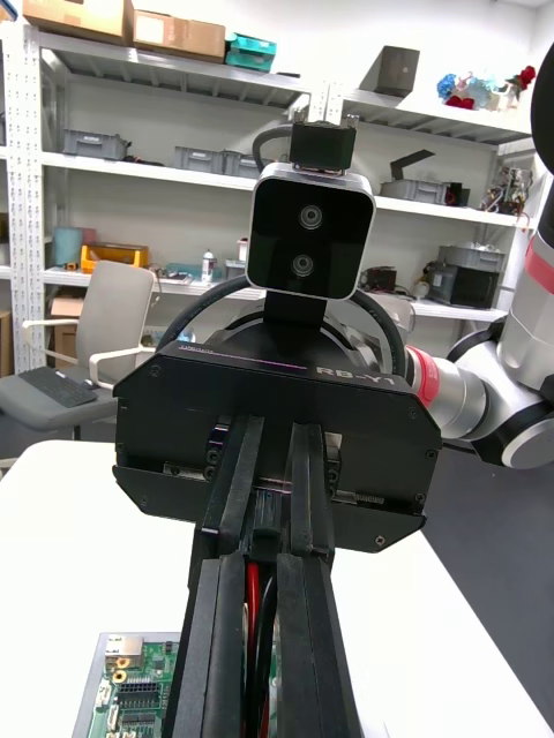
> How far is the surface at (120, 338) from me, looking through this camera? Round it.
1.8 m
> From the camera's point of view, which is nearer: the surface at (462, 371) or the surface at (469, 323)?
the surface at (462, 371)
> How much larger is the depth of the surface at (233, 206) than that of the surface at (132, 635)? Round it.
2.3 m
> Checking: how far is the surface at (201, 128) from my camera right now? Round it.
2.5 m
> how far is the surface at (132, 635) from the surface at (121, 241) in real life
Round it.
2.6 m
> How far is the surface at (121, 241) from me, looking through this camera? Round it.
2.7 m
